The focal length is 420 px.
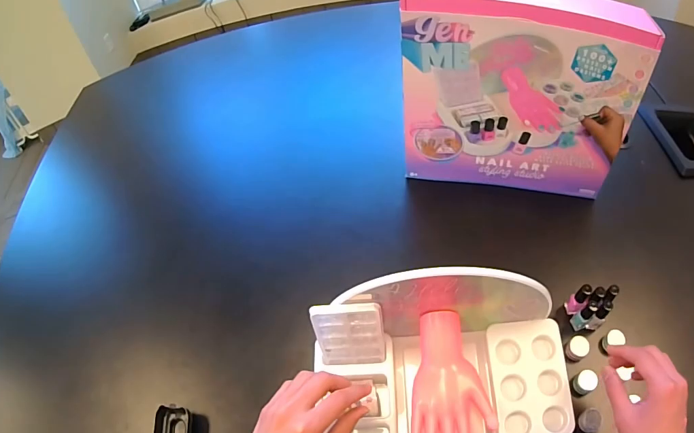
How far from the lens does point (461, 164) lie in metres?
0.61

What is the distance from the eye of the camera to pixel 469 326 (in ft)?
1.50

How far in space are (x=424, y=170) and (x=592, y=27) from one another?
0.33 m

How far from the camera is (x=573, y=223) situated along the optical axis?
1.930 feet

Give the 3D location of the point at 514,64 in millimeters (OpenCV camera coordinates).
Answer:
(193, -188, 450)

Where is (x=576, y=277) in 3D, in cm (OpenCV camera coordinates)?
(33.1, 8.1, 53.8)

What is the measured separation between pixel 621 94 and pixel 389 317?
1.343ft

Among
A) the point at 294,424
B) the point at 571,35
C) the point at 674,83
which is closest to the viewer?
the point at 294,424

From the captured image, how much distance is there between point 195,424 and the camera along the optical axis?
0.47 m

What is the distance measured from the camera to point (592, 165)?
53.9cm

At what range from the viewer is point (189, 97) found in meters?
1.89

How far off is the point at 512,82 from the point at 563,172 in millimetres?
181

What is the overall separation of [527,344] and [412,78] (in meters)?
0.35

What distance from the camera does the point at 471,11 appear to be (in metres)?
0.41

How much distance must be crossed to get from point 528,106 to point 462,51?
0.382 ft

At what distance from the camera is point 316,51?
177.4 centimetres

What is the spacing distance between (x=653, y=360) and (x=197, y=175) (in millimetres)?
2106

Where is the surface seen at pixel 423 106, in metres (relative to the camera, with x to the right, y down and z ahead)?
(0.098, -0.147, 0.536)

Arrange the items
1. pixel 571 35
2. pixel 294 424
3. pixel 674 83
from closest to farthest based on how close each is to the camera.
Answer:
pixel 294 424 → pixel 571 35 → pixel 674 83

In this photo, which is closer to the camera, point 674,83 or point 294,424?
point 294,424

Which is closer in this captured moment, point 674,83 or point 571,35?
point 571,35

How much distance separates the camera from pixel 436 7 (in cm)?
41.9
